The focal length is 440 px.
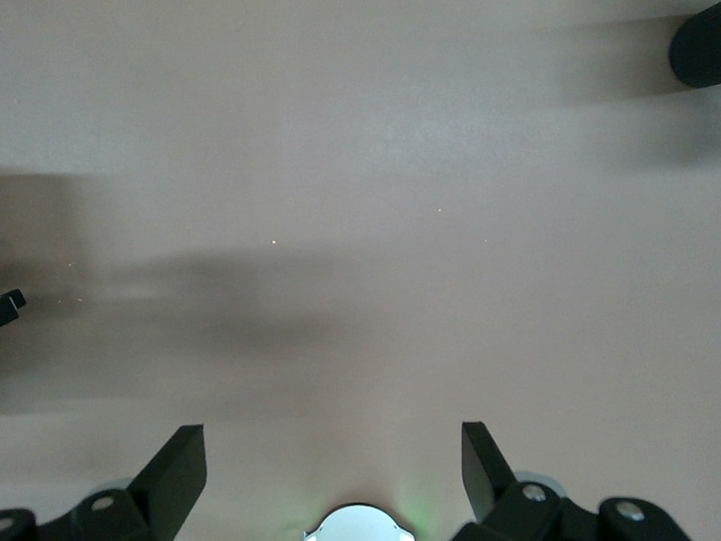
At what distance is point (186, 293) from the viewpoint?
0.663m

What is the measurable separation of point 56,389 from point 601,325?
2.850 feet

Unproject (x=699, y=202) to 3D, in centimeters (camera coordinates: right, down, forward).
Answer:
(49.1, -10.2, 63.0)

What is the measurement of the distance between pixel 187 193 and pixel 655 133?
67.4cm

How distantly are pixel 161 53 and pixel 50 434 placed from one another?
62.9cm

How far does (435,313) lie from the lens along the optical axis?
2.190 ft

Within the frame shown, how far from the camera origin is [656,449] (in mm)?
714

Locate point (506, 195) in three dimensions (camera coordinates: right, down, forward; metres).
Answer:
(0.207, -0.111, 0.631)

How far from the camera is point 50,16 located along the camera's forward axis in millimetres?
584

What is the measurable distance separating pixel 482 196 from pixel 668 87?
0.959ft

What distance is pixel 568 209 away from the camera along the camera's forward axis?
2.080ft

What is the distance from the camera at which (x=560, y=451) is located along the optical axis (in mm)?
715

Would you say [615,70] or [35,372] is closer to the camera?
[615,70]

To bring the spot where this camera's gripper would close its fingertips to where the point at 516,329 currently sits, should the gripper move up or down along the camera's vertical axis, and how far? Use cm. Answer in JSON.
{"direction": "down", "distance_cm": 2.9}

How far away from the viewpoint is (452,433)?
0.709m

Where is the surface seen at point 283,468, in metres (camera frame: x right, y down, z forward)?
(-0.133, 0.327, 0.724)

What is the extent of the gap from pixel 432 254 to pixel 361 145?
187 mm

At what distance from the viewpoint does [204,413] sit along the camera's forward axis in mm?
704

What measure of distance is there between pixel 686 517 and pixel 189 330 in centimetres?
88.7

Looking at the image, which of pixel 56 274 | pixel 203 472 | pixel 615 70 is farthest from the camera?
pixel 56 274

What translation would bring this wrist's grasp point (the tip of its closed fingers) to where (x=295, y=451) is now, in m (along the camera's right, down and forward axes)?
(-0.101, 0.236, 0.553)

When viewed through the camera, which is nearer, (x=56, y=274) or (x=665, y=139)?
(x=665, y=139)

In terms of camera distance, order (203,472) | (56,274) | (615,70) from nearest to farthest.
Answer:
(203,472), (615,70), (56,274)

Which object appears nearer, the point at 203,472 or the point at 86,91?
the point at 203,472

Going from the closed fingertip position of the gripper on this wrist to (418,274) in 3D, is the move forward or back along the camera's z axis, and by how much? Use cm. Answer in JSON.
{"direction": "forward", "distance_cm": 49.1}

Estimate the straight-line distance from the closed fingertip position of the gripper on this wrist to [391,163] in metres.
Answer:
0.509

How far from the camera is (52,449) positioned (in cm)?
71.9
